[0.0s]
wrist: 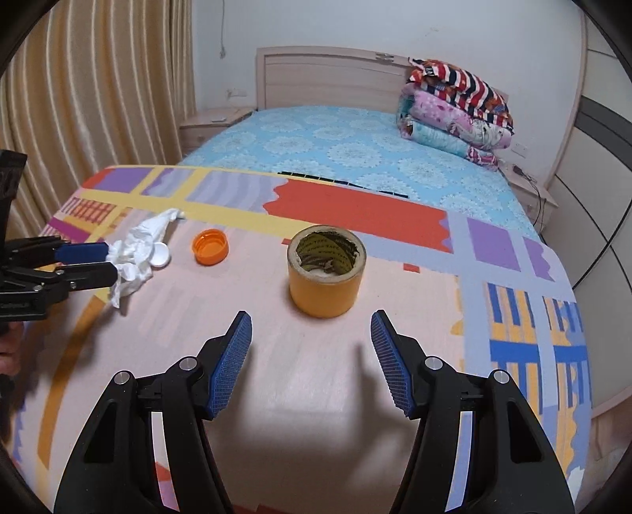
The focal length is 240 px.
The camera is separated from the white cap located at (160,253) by 17 cm.
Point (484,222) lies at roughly 23 cm from the camera.
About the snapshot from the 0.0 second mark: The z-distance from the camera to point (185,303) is 16 cm.
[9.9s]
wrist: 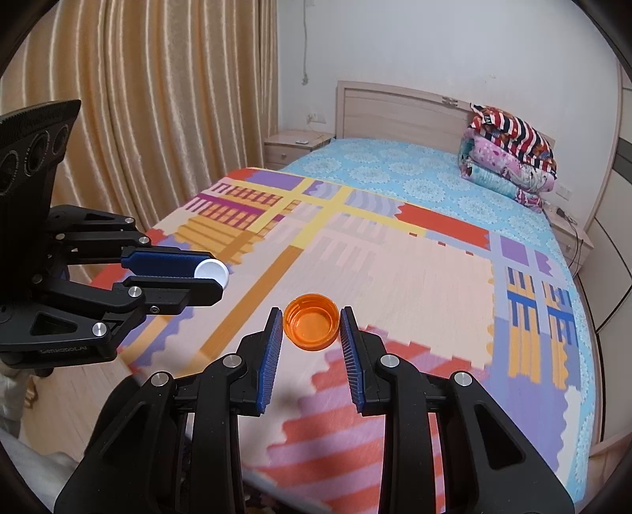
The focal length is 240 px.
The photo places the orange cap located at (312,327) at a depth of 12 cm.
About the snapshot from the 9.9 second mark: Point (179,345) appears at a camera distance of 24 cm.
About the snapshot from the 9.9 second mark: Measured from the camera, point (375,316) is 27 cm away.
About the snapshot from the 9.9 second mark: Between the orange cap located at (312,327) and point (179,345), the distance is 20 cm.
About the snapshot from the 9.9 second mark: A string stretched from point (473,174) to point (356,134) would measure 104 cm.
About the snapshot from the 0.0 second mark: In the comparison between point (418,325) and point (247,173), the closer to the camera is point (418,325).
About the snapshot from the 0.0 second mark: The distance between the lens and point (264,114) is 139 cm.
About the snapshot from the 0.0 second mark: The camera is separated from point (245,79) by 145 cm.
